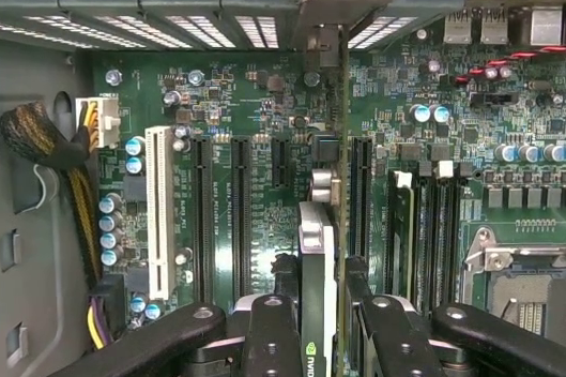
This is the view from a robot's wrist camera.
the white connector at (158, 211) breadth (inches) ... 0.5
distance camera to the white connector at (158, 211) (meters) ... 0.208
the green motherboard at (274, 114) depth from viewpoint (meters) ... 0.216
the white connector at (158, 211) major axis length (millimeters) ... 87
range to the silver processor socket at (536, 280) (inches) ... 8.8
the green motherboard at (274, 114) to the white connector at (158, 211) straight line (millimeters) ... 75
